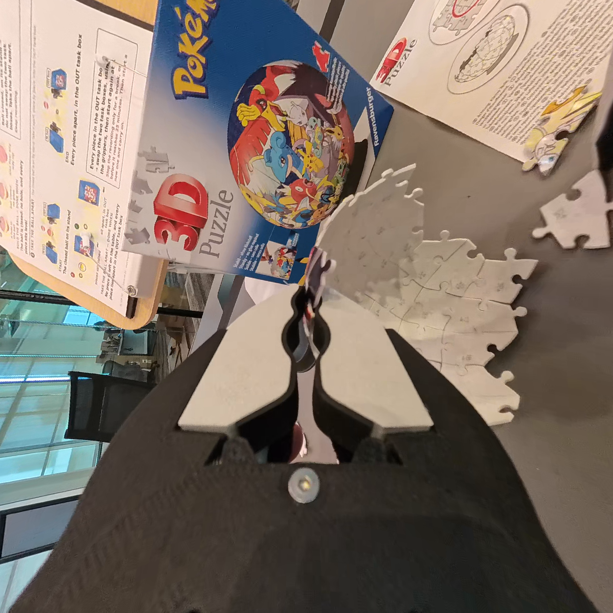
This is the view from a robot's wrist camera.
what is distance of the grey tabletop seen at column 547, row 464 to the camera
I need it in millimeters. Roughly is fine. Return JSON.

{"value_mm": 132}

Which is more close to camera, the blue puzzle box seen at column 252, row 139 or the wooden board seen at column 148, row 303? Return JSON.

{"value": "blue puzzle box"}

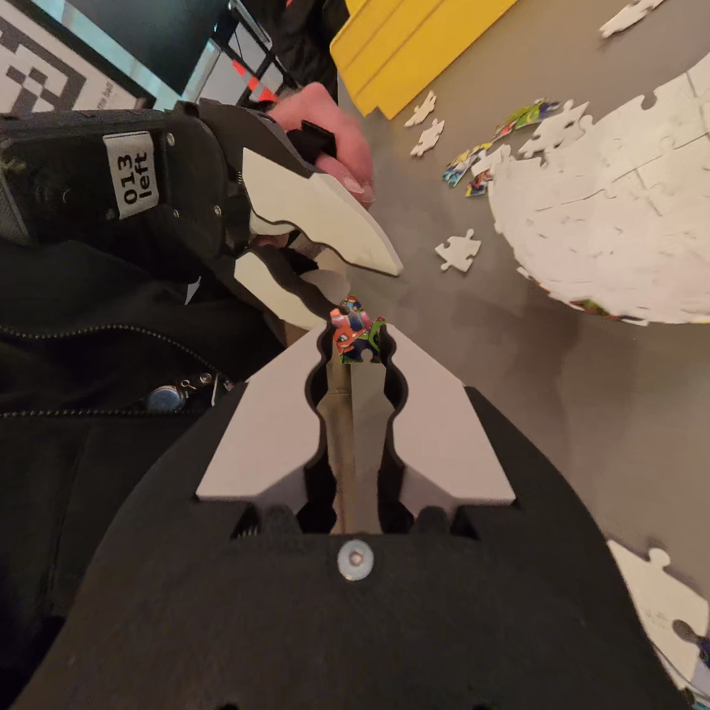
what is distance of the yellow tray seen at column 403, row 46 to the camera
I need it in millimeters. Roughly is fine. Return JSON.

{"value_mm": 310}

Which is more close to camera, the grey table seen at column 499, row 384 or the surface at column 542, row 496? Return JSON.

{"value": "surface at column 542, row 496"}

